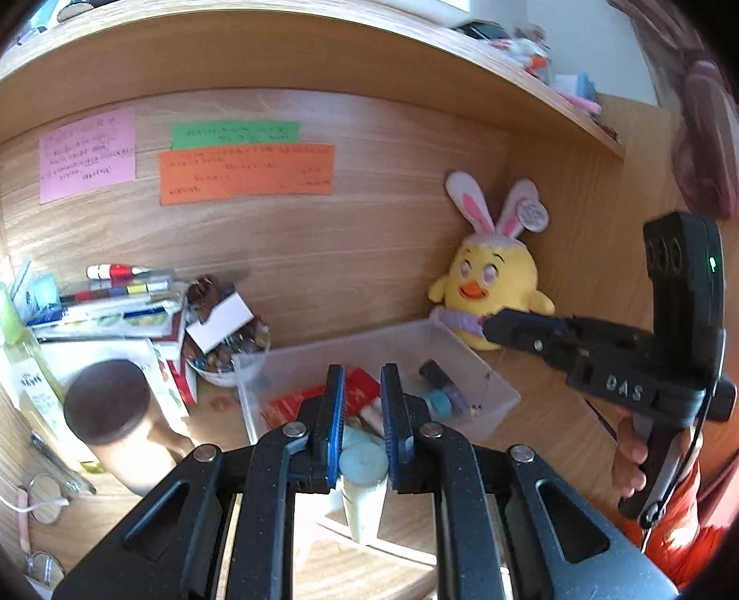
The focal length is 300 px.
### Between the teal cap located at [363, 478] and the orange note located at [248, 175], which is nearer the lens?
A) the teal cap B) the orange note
A

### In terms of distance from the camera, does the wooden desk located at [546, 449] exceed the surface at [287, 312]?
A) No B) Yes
A

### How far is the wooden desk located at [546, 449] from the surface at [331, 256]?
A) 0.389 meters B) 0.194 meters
A

